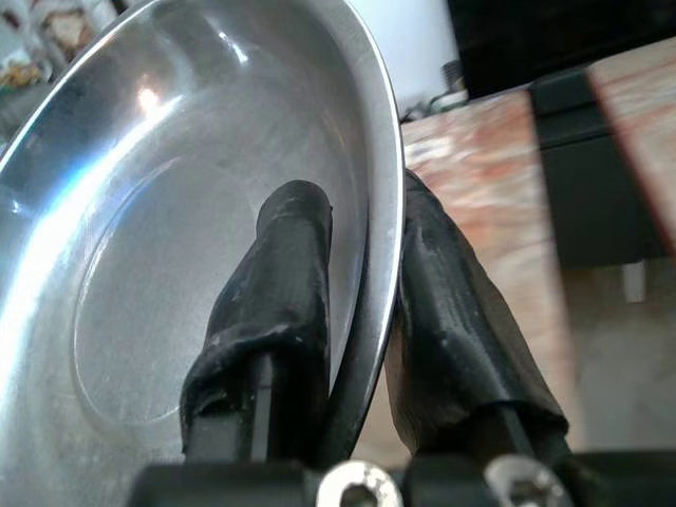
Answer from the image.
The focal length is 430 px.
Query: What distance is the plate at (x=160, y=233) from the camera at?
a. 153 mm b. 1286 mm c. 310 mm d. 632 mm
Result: a
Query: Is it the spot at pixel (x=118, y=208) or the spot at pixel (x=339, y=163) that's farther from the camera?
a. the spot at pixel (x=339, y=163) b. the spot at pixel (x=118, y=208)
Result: b
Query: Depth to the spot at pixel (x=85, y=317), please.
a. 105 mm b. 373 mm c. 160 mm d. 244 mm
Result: c
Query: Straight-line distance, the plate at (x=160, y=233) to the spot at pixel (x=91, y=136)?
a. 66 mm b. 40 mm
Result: a
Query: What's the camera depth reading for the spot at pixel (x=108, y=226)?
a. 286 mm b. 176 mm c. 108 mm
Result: b
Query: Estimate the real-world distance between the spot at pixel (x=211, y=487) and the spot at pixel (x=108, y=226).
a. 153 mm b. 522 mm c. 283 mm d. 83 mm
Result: a
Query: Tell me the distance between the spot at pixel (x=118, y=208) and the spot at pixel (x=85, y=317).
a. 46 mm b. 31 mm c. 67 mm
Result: a
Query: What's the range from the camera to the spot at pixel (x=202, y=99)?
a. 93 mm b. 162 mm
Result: b
